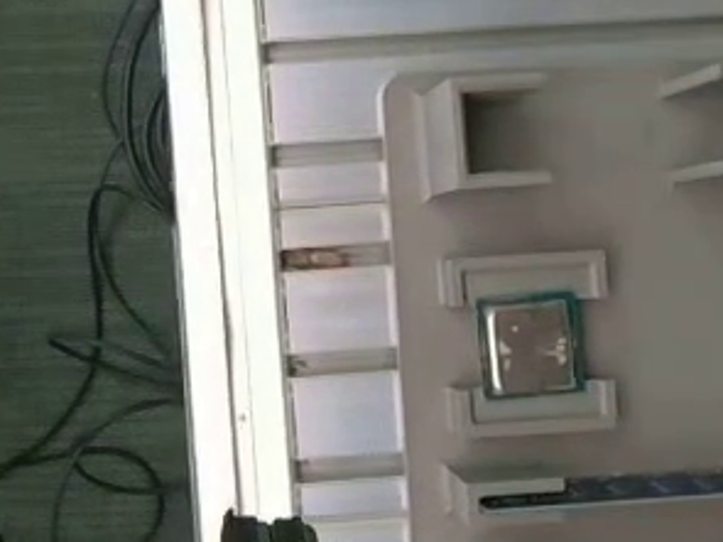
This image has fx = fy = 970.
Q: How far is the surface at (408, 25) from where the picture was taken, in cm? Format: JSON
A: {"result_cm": 37.8}
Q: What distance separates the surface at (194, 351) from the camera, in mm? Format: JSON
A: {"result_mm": 365}
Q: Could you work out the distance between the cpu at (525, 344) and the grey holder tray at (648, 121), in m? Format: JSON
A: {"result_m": 0.100}
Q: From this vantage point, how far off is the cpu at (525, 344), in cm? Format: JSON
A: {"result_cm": 36.7}
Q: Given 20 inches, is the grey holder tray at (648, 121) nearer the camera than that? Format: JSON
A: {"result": true}
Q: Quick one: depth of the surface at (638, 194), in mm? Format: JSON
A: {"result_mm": 387}
